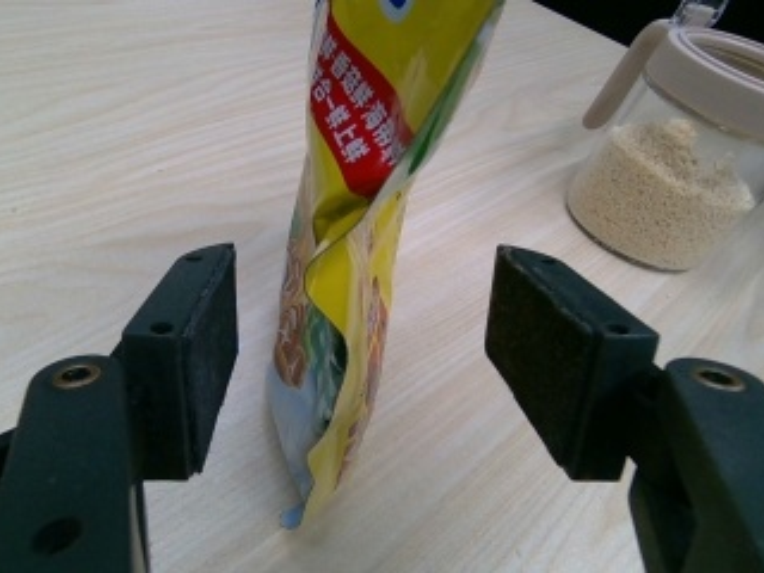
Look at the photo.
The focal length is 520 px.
the little pale grainy stuff at (657, 204) width estimate: 7.0 cm
the little pale grainy stuff at (657, 204) ↔ the jar at (724, 115) distance: 4.5 cm
the little pale grainy stuff at (657, 204) range from camera: 24.6 cm
range to the jar at (724, 115): 21.5 cm
